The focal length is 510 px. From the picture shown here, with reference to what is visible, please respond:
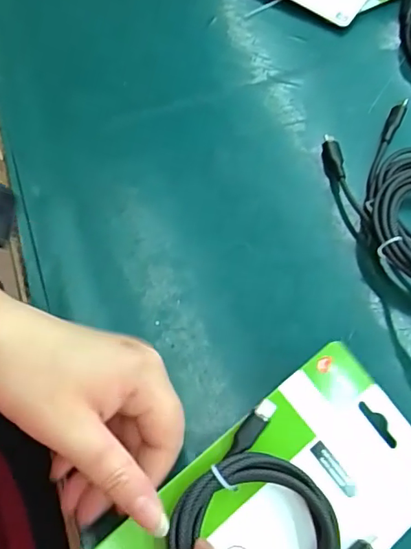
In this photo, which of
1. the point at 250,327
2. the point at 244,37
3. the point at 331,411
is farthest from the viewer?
the point at 244,37

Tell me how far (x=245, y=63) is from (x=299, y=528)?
0.333 meters

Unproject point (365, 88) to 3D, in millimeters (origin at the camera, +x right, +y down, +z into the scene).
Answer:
(115, -132, 388)

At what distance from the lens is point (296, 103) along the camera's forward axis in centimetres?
39.0

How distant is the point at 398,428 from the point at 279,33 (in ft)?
1.030

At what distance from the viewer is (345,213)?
13.83 inches

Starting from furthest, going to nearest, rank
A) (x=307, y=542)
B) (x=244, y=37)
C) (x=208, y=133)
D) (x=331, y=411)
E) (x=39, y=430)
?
(x=244, y=37), (x=208, y=133), (x=331, y=411), (x=307, y=542), (x=39, y=430)

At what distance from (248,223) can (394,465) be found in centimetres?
17.3

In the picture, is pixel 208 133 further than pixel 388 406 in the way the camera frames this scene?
Yes

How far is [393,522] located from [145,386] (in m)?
0.151

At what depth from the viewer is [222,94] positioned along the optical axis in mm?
399

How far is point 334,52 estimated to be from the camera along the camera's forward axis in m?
0.414

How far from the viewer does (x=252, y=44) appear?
0.421 meters

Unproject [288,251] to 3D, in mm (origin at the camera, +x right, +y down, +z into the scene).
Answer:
(54, -14, 334)

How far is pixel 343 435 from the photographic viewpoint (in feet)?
0.874

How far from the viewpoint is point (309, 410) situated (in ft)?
0.876

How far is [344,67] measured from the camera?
406 millimetres

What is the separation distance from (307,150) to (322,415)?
190mm

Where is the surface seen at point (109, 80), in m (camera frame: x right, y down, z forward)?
(-0.072, -0.143, 0.402)

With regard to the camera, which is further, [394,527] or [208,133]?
[208,133]

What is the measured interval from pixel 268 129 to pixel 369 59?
0.327 ft

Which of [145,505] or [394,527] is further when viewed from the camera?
[394,527]

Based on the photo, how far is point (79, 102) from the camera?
395 millimetres
